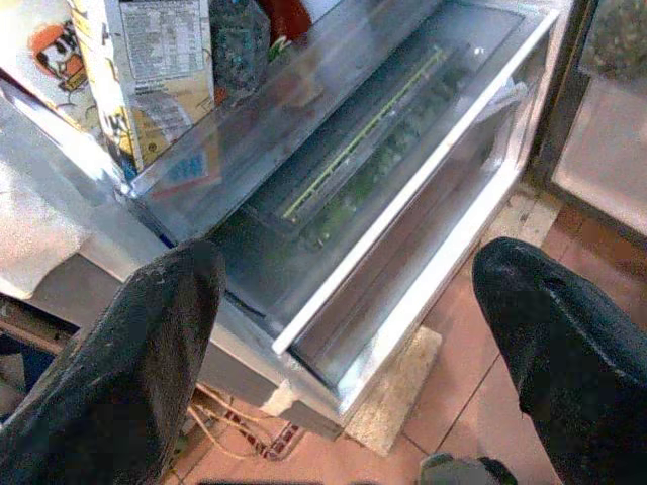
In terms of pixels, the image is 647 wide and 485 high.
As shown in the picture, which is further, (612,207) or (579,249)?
(579,249)

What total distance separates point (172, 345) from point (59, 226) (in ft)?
0.271

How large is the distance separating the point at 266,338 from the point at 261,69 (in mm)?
213

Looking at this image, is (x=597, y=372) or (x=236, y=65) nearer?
(x=597, y=372)

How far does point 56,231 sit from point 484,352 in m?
0.675

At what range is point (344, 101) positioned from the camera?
0.451 meters

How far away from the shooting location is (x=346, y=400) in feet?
1.861

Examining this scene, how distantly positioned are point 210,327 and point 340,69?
1.240 feet

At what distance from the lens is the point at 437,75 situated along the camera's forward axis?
0.465 meters

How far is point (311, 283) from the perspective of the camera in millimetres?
358

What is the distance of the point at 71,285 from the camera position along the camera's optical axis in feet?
0.471

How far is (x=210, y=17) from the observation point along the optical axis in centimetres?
29.5

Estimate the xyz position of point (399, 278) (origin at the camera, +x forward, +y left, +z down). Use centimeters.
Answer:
(58.6, -10.2, 5.3)

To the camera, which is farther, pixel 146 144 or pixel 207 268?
pixel 146 144

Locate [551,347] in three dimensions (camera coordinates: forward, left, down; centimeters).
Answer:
(7.2, -3.9, 1.8)

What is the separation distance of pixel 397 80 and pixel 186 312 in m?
0.445

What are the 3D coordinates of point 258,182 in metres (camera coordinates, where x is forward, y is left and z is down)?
(0.404, 0.067, -0.057)

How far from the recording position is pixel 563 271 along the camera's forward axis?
0.080m

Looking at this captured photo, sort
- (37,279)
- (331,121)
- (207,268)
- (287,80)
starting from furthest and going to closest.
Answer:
(331,121) → (287,80) → (37,279) → (207,268)

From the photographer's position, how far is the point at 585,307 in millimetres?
68

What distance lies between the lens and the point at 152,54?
264 millimetres

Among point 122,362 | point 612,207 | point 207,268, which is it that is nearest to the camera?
point 122,362

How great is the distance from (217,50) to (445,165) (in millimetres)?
246
